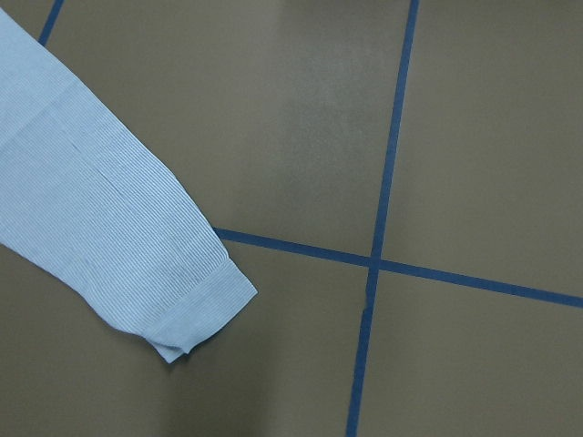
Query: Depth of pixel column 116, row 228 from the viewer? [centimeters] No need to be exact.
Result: 42 cm.
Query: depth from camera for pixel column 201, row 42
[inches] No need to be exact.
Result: 19 in.
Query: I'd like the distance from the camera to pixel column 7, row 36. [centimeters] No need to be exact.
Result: 46 cm.
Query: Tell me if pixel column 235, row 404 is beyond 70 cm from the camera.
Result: No.
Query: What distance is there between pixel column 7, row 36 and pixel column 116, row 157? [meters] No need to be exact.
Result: 0.20 m.
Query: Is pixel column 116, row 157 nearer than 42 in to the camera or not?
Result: Yes.
